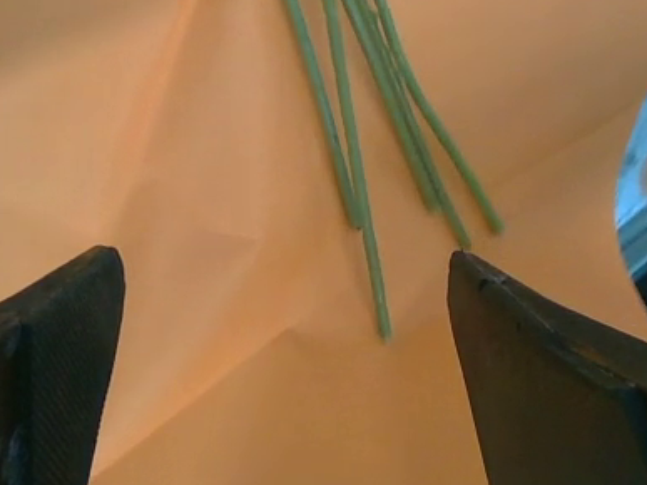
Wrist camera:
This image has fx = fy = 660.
Work out how far the spot at pixel (x=241, y=44) is from the camera's viewpoint.

254 millimetres.

What distance separates the spot at pixel (x=141, y=428) from the spot at pixel (x=101, y=146)?

117 millimetres.

Report the point-to-point distance between the spot at pixel (x=183, y=179) and the spot at pixel (x=291, y=44).

72 millimetres.

How far is the spot at pixel (x=183, y=179) from where the picture was taken?

255 millimetres.

Work out how far the spot at pixel (x=101, y=146) is from the camera's viewpoint.

234 millimetres.

What's the distance from my viewpoint to the spot at pixel (x=300, y=301)?

299 millimetres.

